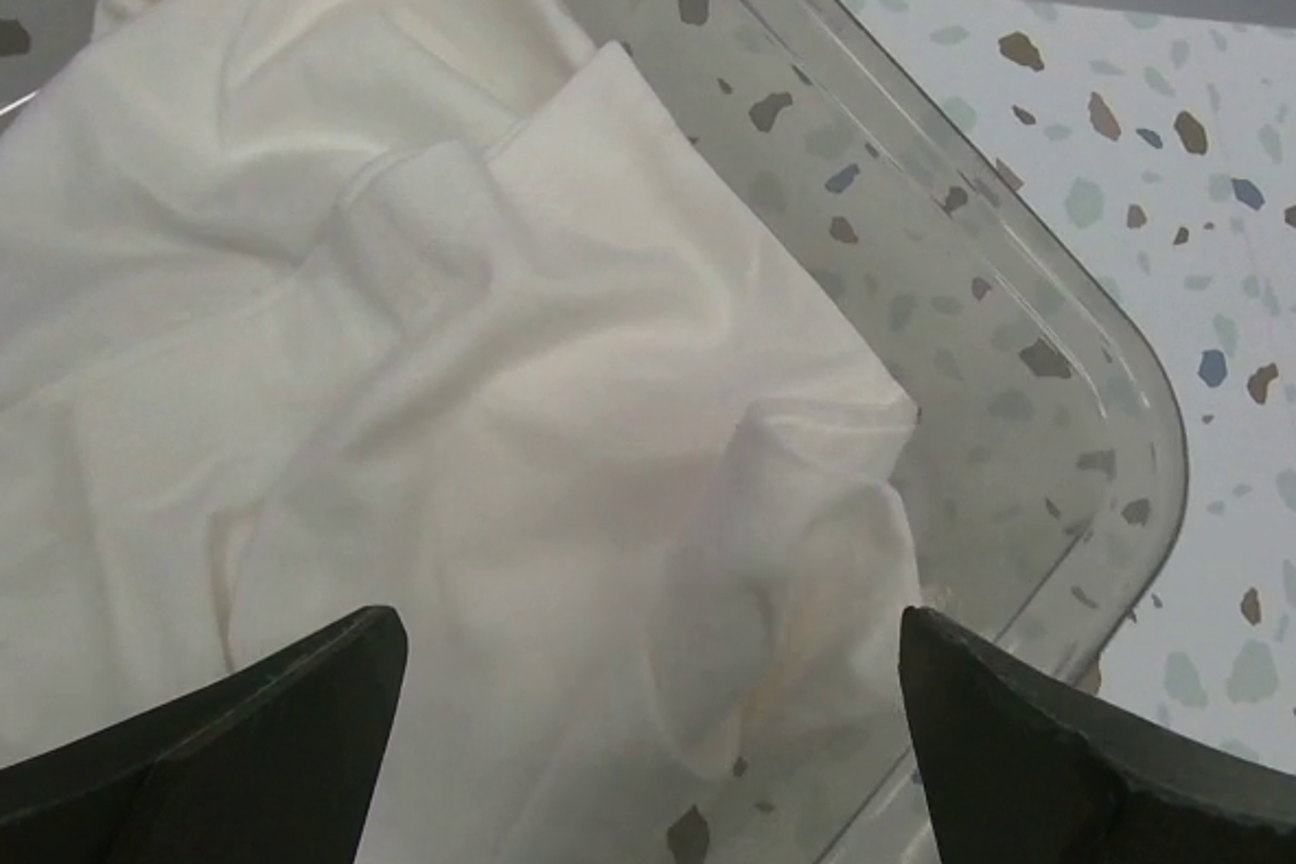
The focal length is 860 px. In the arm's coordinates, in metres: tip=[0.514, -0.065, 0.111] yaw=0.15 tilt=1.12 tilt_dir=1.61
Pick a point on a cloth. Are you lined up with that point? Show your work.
Cloth: pixel (377, 307)
Where the gripper would land, going straight down: (625, 638)
Gap right in the image ≈ -0.056 m
Gap up in the image ≈ 0.076 m
Image right, in the arm's axes = (cos(yaw), sin(yaw)) = (cos(0.15), sin(0.15)) = (0.989, 0.149)
Image up, in the arm's axes = (-sin(yaw), cos(yaw)) = (-0.149, 0.989)
Move = gap right × image right + gap up × image up = -0.056 × (0.989, 0.149) + 0.076 × (-0.149, 0.989) = (-0.067, 0.067) m
Target = tip + move = (0.514, -0.065) + (-0.067, 0.067) = (0.447, 0.002) m
Length of the move = √((-0.067)² + 0.067²) = 0.095 m
Lined up (within 0.02 m)? 0.095 ≥ 0.02, so no
